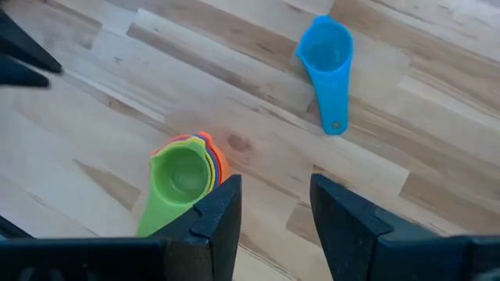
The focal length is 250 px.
**Question:** how far to the green cup near [181, 176] from the fingertips
Answer in cm. No need to be exact.
**Answer:** 20 cm

